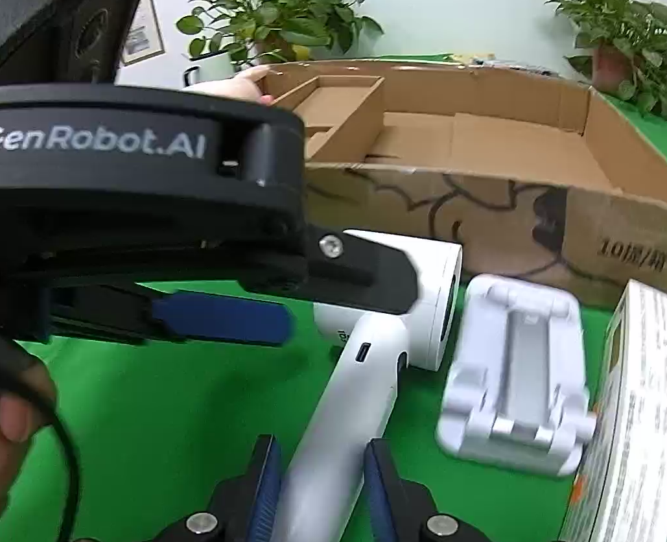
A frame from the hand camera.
The range from the camera to pixel <237, 24> is 825 millimetres.
The range from the camera to pixel <289, 420> is 159 millimetres.
The range from the camera to pixel <312, 307> is 211 millimetres.
The range from the camera to pixel <217, 383> is 179 millimetres.
The range from the camera to pixel <578, 500> is 105 millimetres.
The range from the camera to pixel <111, 420> is 166 millimetres.
The estimated depth of pixel <499, 244> from the camera is 191 millimetres.
